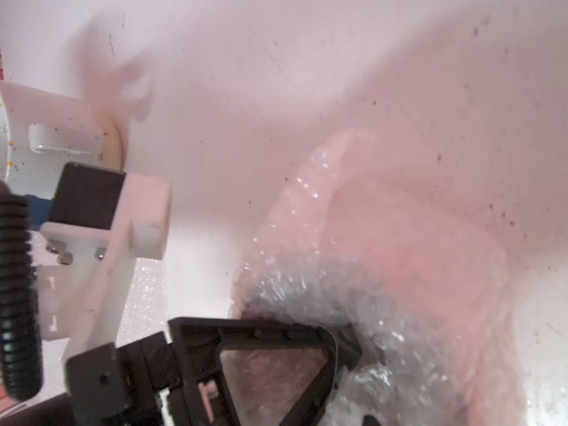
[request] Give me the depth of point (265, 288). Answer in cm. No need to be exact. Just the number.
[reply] 12
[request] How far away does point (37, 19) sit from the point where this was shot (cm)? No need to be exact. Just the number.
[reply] 46
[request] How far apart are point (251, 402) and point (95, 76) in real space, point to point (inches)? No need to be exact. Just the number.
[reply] 15
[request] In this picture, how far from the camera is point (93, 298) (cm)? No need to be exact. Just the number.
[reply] 13
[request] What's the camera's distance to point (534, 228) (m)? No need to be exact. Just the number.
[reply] 0.15
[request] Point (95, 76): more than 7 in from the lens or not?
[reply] yes
